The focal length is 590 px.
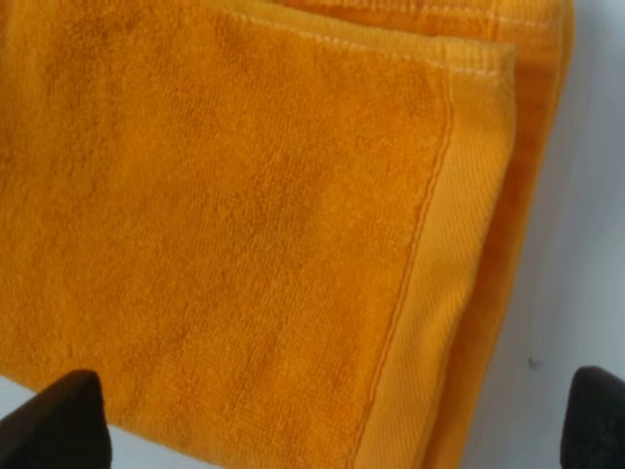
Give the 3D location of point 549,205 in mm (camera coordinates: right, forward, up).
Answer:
(68, 175, 9)

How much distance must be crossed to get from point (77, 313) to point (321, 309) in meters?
0.09

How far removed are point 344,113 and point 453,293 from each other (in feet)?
0.20

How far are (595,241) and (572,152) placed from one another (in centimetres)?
2.6

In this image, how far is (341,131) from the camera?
17.5 cm

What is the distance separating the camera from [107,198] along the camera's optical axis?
0.666 feet

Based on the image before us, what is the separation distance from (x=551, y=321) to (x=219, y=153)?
0.11 m

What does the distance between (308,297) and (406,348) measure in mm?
35

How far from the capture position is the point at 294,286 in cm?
18.7

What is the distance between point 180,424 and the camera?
0.19 metres

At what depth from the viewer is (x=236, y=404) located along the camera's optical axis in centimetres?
18.7

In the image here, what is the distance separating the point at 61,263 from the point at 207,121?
7.2 centimetres

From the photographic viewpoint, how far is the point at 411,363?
6.62 inches

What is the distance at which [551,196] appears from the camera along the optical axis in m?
0.17

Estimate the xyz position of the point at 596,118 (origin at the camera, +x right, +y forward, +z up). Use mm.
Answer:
(79, 169, 33)

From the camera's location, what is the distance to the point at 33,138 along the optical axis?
0.681 feet

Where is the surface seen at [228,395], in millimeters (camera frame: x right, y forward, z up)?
(-27, 189, -50)

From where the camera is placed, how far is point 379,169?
17.0 centimetres
